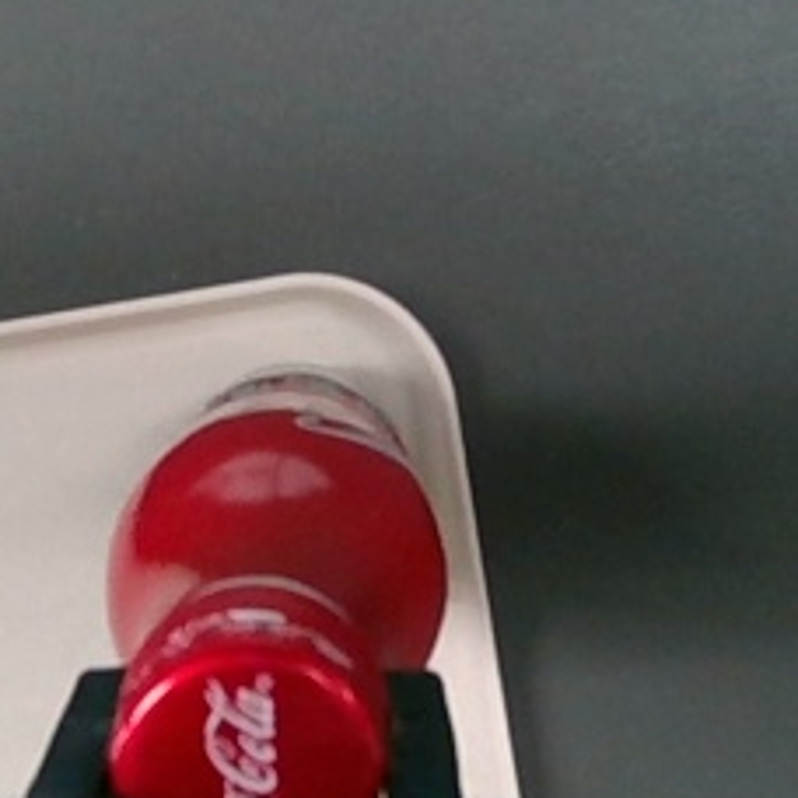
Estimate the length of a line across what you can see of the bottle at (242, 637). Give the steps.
True size ~ 4.2 cm
Edges: (113, 637), (435, 637)
Size in pixels = 435 - 113 = 322 px
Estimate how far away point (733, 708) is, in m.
0.307
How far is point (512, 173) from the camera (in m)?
0.323
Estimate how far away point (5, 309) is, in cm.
32.7
